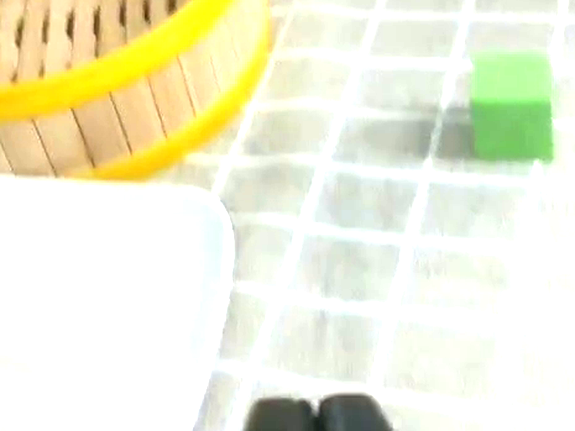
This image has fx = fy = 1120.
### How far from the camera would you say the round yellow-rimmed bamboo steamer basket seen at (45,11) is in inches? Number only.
23.1

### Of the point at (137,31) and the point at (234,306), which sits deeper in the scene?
point at (137,31)

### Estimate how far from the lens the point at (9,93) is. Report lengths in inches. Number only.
18.8

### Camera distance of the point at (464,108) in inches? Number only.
20.6

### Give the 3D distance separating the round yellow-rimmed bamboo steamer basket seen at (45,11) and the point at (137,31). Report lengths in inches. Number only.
2.2

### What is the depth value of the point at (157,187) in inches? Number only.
18.8

